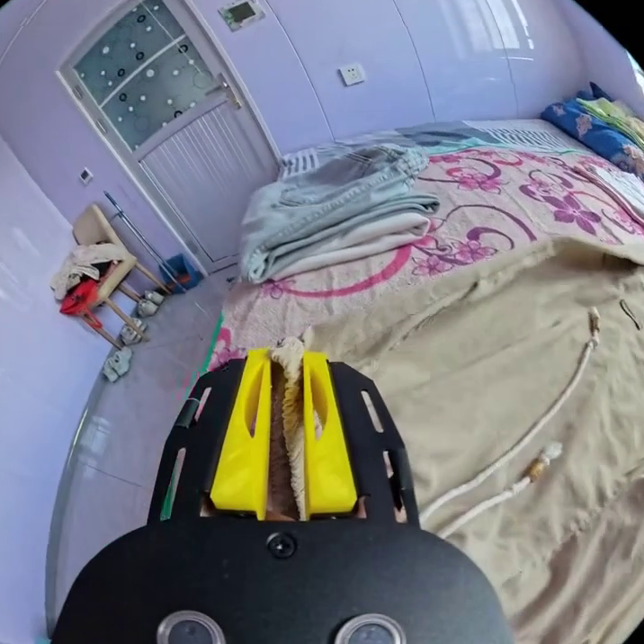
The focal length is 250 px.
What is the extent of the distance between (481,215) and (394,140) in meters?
0.820

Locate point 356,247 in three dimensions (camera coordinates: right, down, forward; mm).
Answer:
(67, -141, 474)

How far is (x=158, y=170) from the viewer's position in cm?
135.0

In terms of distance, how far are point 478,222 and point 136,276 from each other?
2441 millimetres

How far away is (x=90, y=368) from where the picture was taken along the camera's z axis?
147.0 cm

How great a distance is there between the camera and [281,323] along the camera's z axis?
413 mm

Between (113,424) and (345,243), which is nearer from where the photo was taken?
(345,243)

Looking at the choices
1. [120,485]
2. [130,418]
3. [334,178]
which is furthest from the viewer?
[130,418]

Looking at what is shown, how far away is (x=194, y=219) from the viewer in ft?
5.478

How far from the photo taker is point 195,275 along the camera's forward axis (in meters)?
1.927

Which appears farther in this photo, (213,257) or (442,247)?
(213,257)

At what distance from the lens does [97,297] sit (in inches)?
51.68

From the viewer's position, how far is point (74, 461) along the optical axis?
1108mm

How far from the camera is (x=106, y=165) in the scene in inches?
46.98

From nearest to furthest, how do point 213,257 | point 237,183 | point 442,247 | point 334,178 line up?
1. point 442,247
2. point 334,178
3. point 237,183
4. point 213,257

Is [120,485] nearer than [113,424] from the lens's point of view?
Yes

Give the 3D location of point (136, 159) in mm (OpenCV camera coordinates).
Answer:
(-1213, -1172, 1242)

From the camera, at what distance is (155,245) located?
1711 mm

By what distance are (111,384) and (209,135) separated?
1.960 metres

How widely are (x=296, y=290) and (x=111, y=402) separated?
188.6 cm

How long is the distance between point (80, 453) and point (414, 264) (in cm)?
232.9

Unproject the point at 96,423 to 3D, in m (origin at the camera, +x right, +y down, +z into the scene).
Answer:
(-1.677, 0.725, 1.299)

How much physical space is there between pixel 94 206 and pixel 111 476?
1.958 metres
